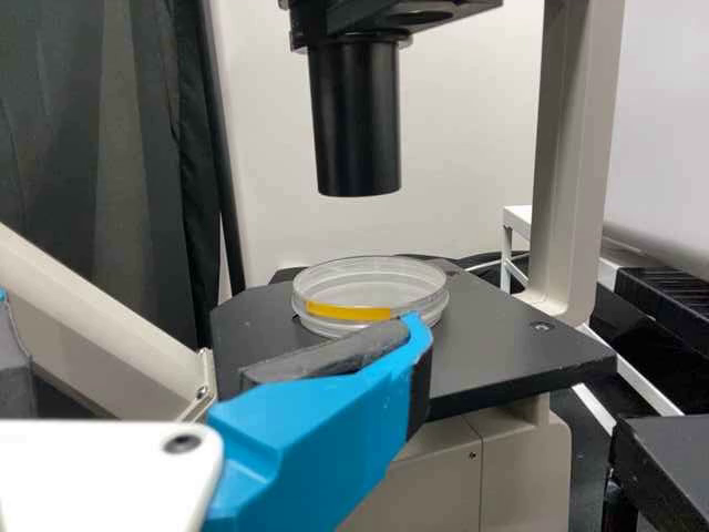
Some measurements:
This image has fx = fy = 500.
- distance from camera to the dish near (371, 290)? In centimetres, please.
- Approx. 27.4 cm.
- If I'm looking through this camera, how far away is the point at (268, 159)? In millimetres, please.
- Approx. 890 mm.
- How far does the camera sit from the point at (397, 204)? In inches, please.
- Approx. 34.2 in.
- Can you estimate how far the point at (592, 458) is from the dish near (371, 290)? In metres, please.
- Approx. 0.242 m.
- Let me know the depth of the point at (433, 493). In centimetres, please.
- Approx. 25.7 cm.
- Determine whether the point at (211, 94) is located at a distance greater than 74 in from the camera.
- No.
